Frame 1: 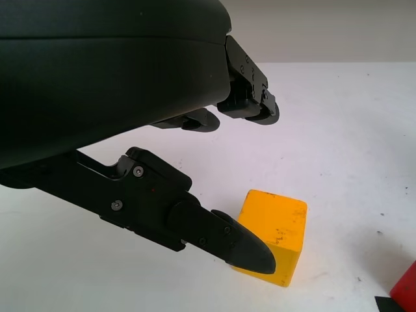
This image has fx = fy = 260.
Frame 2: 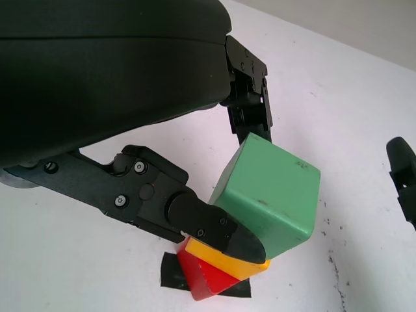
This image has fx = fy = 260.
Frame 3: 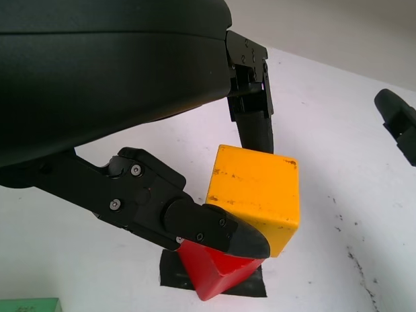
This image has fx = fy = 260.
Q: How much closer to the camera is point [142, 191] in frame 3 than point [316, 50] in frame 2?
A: 0.418 m
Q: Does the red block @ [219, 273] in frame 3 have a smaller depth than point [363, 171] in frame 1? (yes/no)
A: yes
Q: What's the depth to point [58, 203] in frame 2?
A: 0.223 m
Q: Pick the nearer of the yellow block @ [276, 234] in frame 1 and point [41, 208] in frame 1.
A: the yellow block @ [276, 234] in frame 1
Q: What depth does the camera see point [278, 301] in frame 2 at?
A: 0.235 m
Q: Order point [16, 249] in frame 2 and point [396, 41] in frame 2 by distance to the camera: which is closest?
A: point [16, 249] in frame 2
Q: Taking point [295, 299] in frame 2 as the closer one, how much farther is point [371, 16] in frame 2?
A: 0.257 m
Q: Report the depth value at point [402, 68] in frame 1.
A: 0.488 m
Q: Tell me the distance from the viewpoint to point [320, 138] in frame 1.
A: 0.334 m
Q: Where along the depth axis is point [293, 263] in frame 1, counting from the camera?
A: 0.171 m
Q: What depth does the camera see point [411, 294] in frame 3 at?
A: 0.243 m
